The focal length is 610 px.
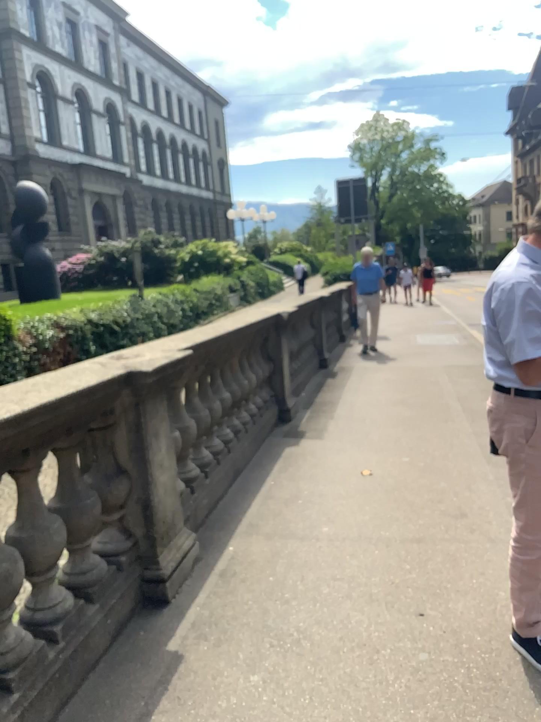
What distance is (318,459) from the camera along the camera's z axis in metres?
4.50

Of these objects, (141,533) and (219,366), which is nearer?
(141,533)

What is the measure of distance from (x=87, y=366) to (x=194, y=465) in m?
1.40

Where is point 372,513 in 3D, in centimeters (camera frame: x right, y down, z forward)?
(60, 93, 352)

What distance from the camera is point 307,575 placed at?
2824 mm

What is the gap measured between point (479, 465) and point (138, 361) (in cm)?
279

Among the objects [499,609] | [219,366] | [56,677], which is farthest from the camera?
[219,366]

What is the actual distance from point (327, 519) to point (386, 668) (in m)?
1.31

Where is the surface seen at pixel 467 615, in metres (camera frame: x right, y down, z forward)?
(0.81, 1.07, 2.46)

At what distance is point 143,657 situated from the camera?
2.24 m

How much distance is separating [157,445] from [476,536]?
173 centimetres

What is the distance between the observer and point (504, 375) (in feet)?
6.70

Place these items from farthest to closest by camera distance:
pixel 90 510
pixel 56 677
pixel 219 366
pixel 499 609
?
pixel 219 366, pixel 499 609, pixel 90 510, pixel 56 677

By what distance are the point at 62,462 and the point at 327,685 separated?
1215mm

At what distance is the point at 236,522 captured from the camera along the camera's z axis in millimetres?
3402

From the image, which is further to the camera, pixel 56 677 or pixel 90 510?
pixel 90 510

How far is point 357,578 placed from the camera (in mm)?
2789

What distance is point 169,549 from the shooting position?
2795mm

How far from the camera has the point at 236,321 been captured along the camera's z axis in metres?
4.10

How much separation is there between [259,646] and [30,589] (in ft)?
2.84

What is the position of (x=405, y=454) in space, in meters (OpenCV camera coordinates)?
(1.03, 0.76, 4.56)

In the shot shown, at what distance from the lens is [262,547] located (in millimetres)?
3109
